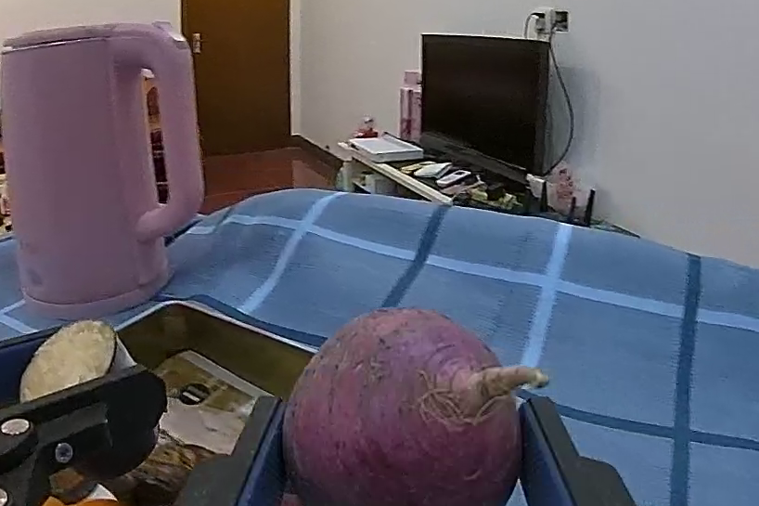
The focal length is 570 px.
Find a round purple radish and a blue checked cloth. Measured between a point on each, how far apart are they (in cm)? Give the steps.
Round purple radish: pixel (404, 433), depth ≈ 9.2 cm
Blue checked cloth: pixel (719, 460), depth ≈ 26.8 cm
Gap across the image ≈ 19.5 cm
Depth gap = 26.8 - 9.2 = 17.6 cm
Straight-line distance = sqrt(gap across the image^2 + depth gap^2) = sqrt(19.5^2 + 17.6^2) = 26.3 cm
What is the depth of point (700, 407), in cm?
31.2
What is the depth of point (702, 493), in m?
0.248
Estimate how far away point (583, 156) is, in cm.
176.5
